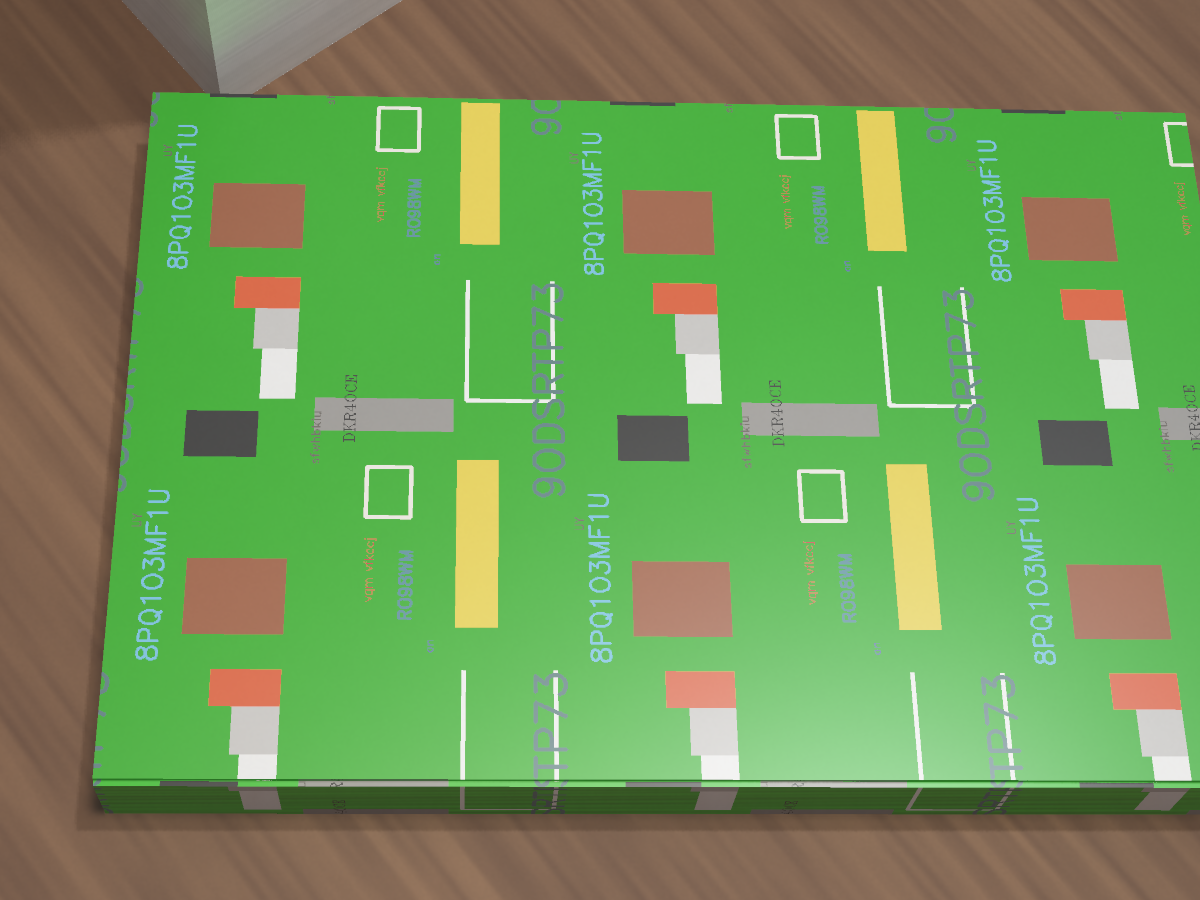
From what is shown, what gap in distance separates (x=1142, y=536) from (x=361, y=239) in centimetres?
15.8

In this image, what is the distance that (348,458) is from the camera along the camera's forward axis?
0.408 m

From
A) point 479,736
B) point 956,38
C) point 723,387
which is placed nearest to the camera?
point 479,736

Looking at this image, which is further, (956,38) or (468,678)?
(956,38)

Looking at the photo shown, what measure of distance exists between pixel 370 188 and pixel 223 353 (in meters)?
0.046

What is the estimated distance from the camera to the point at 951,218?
0.439 metres

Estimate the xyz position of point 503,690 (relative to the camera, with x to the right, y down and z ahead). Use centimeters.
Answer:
(-1.7, 4.2, 38.9)

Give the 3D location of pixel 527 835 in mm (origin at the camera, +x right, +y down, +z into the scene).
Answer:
(-13, 68, 395)

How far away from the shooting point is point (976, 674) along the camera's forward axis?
0.396 meters

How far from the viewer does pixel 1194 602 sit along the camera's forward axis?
0.405m

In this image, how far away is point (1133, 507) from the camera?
41.3 cm

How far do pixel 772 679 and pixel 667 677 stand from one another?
19mm

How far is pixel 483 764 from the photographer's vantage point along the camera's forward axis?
0.383 meters

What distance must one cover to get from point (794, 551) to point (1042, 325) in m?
0.070

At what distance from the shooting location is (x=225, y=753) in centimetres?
38.1

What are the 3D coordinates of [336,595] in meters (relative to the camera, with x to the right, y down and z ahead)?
(-0.047, 0.026, 0.396)

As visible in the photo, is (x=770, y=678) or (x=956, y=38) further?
(x=956, y=38)

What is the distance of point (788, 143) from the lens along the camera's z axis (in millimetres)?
445

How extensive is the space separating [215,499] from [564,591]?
6.5 centimetres

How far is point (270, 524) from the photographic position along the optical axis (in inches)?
15.78

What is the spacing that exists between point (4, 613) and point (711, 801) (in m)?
0.134

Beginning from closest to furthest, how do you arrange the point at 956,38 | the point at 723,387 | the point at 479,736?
the point at 479,736
the point at 723,387
the point at 956,38

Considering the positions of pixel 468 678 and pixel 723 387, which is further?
pixel 723 387
